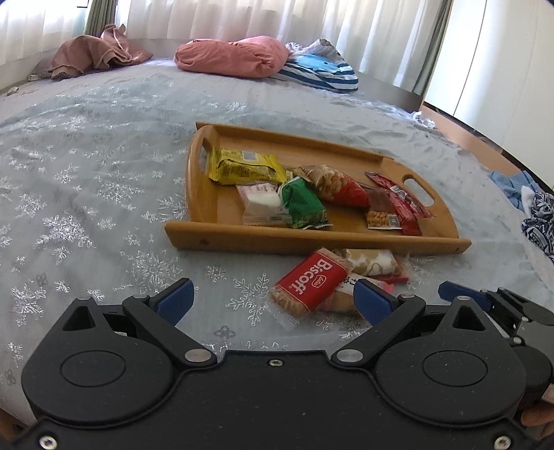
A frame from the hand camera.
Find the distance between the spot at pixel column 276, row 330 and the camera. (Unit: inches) 6.5 in
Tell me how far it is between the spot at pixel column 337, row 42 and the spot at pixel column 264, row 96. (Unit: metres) 1.080 m
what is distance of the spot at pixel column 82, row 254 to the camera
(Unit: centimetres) 16.3 cm
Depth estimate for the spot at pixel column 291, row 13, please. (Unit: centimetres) 124.8 cm
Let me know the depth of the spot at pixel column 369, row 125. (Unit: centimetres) 79.6 cm
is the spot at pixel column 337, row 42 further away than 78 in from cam no
